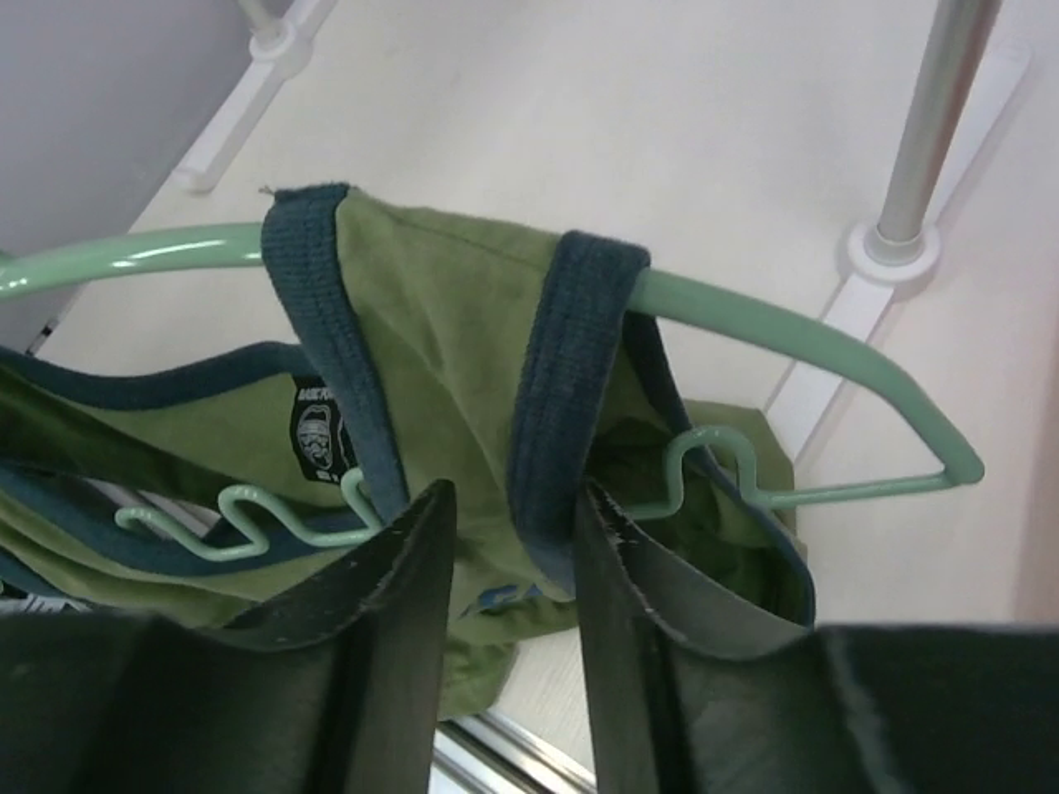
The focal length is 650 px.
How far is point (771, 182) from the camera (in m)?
0.488
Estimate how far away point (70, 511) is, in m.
0.222
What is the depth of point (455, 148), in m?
0.584
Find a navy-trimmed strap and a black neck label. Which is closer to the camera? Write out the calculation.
Navy-trimmed strap: pixel (300, 232), depth ~ 12.5 cm
Black neck label: pixel (321, 442), depth ~ 24.5 cm
Comparison: 12.5 < 24.5
Closer to the camera: navy-trimmed strap
